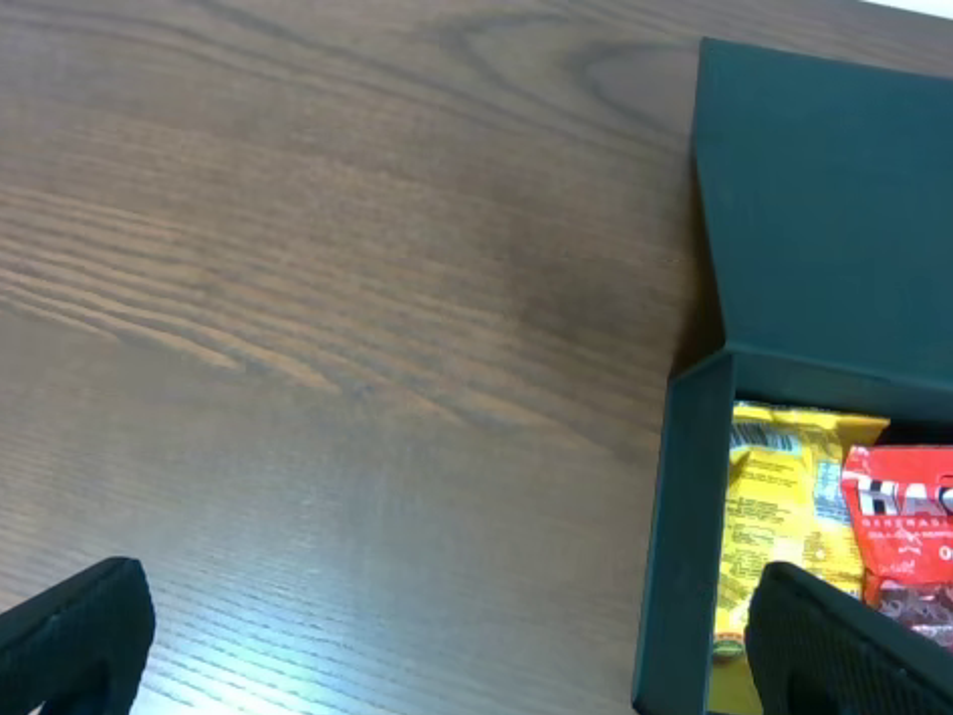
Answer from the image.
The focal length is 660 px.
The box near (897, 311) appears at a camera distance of 33.1 cm.
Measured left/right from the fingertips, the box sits 23.2 cm right.
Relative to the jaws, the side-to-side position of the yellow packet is 17.9 cm right.
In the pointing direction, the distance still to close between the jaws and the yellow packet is 21.3 cm.
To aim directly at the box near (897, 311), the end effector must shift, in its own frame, down.
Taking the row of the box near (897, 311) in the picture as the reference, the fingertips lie below it.
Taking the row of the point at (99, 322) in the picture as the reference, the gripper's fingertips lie below it.
